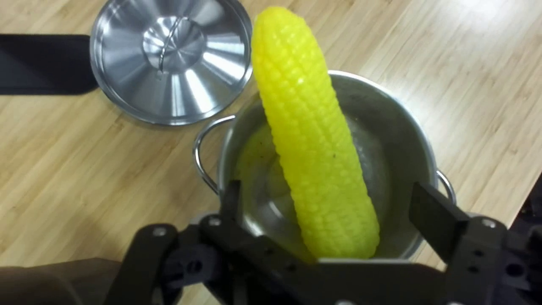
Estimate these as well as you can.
### The silver lid at pixel 173,63 further away than the yellow corn cob at pixel 313,140?
1. Yes 2. No
1

### Estimate the distance that separates the point at 58,197 and the silver lid at pixel 173,63.
1. 22.9 cm 2. 3.6 cm 3. 6.7 cm 4. 12.4 cm
4

### What's the range from the camera to the silver pot at pixel 389,114?
1. 4.1 cm 2. 7.0 cm 3. 11.9 cm 4. 20.3 cm
4

### Estimate the real-world distance between the yellow corn cob at pixel 313,140 and the silver pot at pixel 389,114.
1. 13.0 cm 2. 7.6 cm
2

